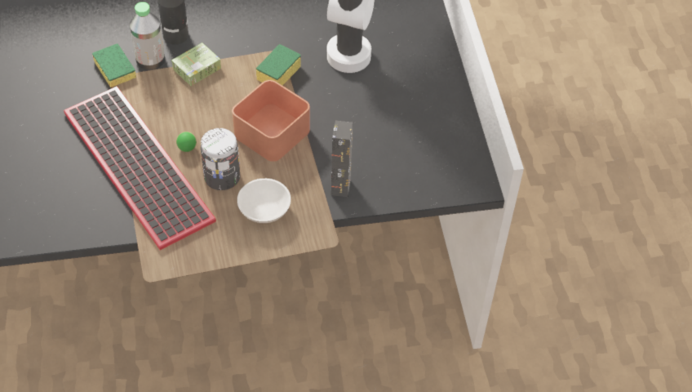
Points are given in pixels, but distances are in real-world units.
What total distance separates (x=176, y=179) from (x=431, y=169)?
537mm

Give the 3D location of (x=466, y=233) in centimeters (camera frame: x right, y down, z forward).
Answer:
(29.4, 9.1, 276.1)

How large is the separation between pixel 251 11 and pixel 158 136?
0.43 meters

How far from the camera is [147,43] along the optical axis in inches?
98.20

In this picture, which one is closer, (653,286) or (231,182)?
(231,182)

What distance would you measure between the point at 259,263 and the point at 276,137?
0.70 meters

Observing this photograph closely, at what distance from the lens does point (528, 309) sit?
9.538ft

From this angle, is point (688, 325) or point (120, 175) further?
point (688, 325)

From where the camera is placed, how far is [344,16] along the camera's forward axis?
2.45m

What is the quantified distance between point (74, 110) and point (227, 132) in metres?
0.39

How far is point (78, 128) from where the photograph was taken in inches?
95.62

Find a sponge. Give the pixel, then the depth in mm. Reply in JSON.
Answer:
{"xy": [114, 64], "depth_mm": 2529}

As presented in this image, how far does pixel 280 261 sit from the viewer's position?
2.98m

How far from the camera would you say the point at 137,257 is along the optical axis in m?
2.98

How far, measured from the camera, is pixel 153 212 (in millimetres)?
2294

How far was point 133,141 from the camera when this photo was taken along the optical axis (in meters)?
2.41

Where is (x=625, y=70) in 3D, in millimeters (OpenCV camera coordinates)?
(849, -381, 3430)

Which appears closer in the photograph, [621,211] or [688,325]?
[688,325]

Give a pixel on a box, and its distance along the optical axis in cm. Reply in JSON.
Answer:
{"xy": [341, 158], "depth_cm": 225.3}
